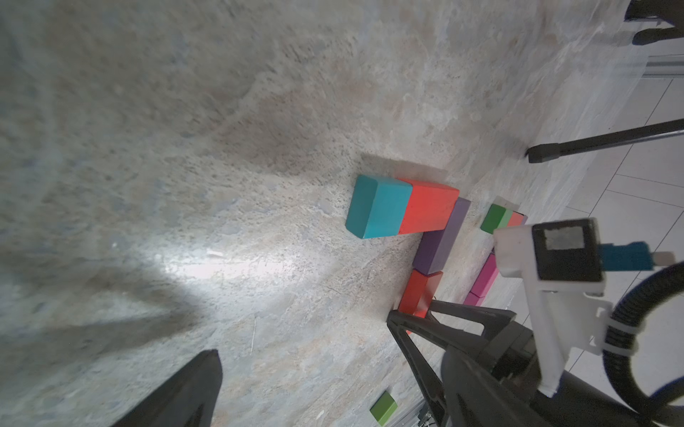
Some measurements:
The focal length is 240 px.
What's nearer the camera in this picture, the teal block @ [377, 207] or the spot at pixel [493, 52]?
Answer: teal block @ [377, 207]
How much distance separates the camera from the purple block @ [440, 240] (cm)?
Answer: 18.2
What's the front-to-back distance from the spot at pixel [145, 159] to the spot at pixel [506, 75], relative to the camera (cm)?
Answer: 10.4
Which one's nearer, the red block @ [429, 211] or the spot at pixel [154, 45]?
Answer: spot at pixel [154, 45]
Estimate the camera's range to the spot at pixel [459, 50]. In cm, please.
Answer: 13.3
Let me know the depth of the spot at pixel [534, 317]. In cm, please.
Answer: 14.0
